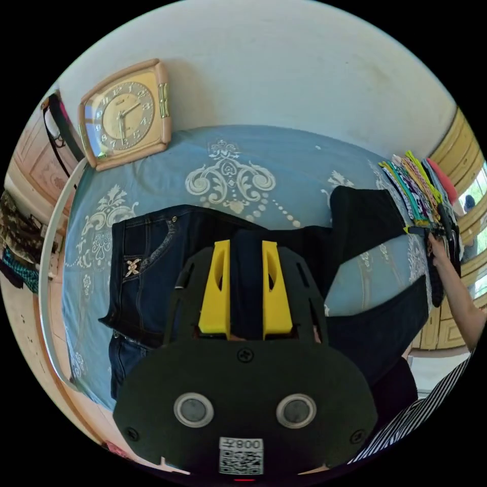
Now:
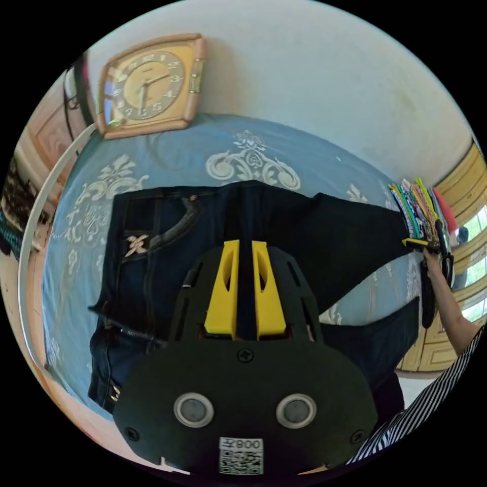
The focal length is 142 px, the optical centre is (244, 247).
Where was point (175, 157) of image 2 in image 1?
[159, 181]
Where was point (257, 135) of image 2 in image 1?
[231, 143]
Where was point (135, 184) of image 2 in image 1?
[128, 211]
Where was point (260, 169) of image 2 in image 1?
[234, 176]
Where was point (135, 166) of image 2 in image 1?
[126, 194]
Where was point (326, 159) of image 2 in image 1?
[305, 150]
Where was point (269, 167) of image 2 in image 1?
[243, 173]
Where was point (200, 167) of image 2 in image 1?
[180, 186]
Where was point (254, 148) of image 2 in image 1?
[228, 157]
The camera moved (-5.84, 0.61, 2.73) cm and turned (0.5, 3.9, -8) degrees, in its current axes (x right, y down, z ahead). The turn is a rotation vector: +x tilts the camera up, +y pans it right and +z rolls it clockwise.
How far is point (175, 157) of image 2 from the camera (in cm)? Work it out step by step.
In image 1: (159, 181)
Lens distortion: too large to triangulate
Depth by eye ≈ 26.5 cm
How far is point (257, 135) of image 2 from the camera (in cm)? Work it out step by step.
In image 1: (231, 143)
Lens distortion: too large to triangulate
Depth by eye ≈ 34.2 cm
